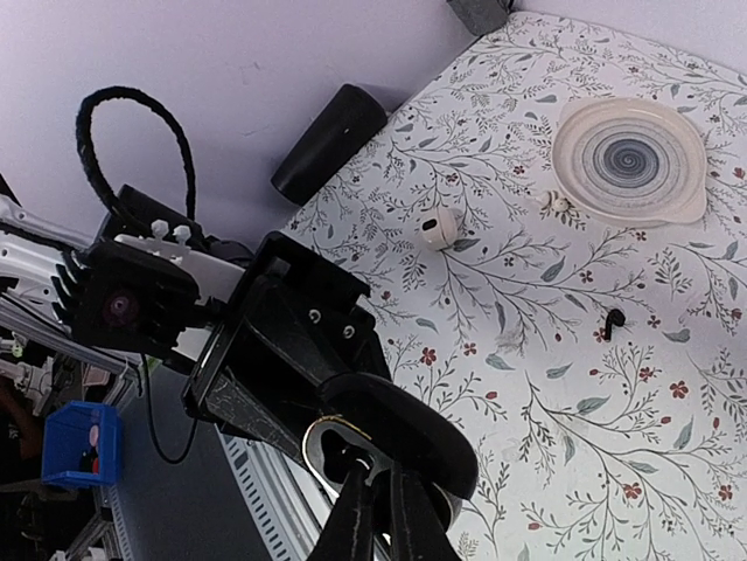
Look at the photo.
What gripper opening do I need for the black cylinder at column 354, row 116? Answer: about 8.1 cm
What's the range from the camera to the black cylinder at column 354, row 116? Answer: about 58.8 cm
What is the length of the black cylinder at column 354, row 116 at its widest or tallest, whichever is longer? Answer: about 21.1 cm
